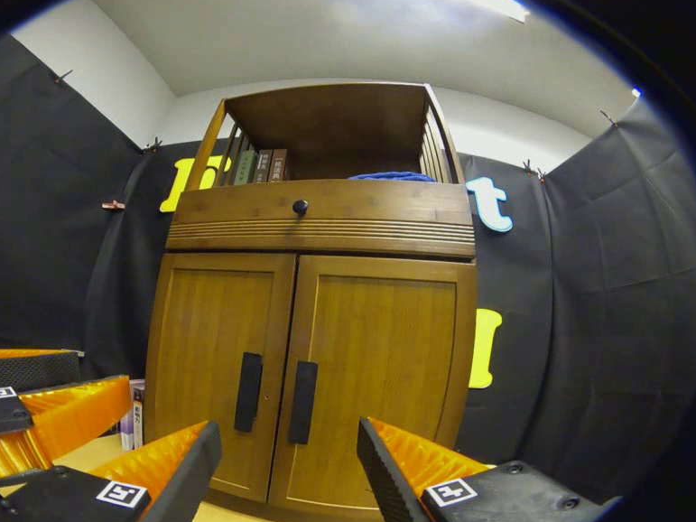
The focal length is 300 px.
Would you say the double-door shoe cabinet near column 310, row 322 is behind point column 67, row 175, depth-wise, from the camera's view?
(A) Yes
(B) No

(B)

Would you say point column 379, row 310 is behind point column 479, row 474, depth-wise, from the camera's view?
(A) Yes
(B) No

(A)

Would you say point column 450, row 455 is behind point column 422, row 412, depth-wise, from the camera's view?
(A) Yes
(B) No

(B)

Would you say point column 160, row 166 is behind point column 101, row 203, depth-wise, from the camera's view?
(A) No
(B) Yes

(B)

